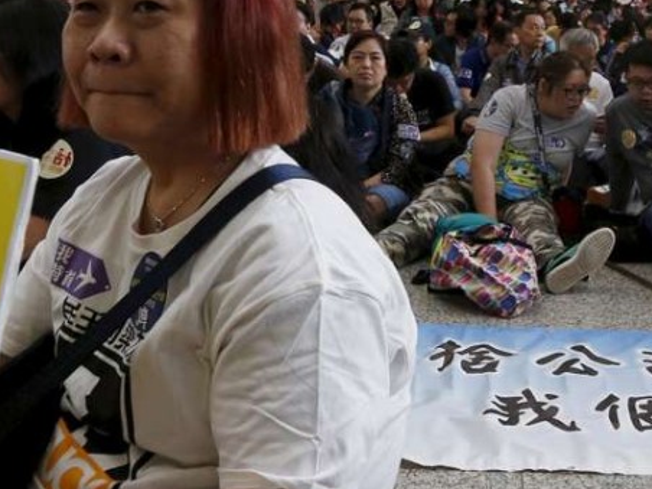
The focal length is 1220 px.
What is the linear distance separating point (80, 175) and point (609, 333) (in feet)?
7.91

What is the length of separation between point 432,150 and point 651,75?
5.24ft

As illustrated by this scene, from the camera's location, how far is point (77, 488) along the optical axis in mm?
1410

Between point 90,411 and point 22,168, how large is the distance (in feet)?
1.58

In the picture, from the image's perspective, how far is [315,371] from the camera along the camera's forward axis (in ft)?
3.78

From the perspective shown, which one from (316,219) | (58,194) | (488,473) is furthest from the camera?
(488,473)

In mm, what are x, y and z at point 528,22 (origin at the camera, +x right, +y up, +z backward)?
(1306, 1426, -7875)

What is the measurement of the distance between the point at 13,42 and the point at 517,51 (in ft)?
18.6

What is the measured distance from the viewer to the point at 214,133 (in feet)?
4.31

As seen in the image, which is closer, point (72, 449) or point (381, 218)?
point (72, 449)

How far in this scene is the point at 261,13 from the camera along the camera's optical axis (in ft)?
4.27

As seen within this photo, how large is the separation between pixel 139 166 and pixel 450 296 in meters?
3.38

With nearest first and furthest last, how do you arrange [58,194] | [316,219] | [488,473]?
[316,219]
[58,194]
[488,473]

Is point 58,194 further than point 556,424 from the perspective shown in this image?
No

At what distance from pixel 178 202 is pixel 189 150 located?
62 millimetres

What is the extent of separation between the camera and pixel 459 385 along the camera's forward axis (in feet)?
12.3

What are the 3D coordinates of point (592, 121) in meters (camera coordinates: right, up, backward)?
(1.20, 0.55, -5.46)

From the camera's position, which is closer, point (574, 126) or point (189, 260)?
point (189, 260)

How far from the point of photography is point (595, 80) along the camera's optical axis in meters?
7.05

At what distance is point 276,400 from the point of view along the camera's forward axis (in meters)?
1.15

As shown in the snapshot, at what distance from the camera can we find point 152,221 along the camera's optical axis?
1425mm

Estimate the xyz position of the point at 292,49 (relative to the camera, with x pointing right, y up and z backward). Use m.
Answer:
(-0.04, 0.21, -1.35)

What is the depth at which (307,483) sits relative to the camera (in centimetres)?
114
